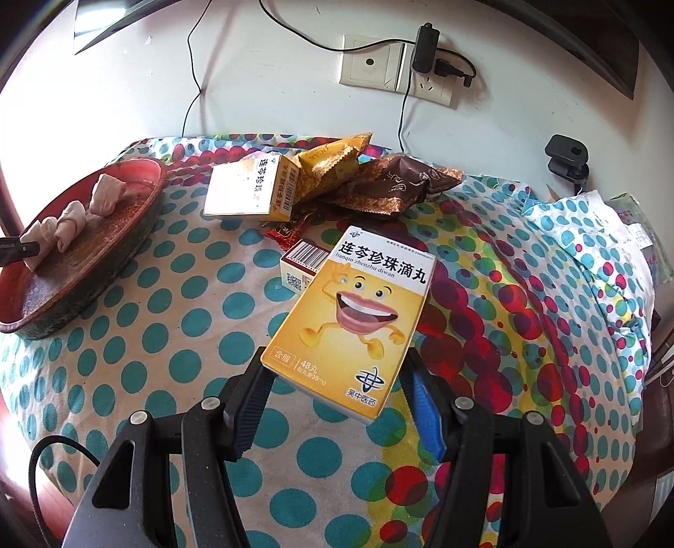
Q: What's the z-distance of point (294, 154) from the camera? I need it in cm. Just the number.
A: 32.6
Q: What's the z-distance of point (306, 112) from the camera? I need it in cm. Just the number.
A: 34.3
Q: What's the z-distance of point (268, 166) from the camera? I need it in cm. Just the number.
A: 18.8
Q: What's the z-distance of point (440, 144) from the camera? I need it in cm. Just the number.
A: 35.2
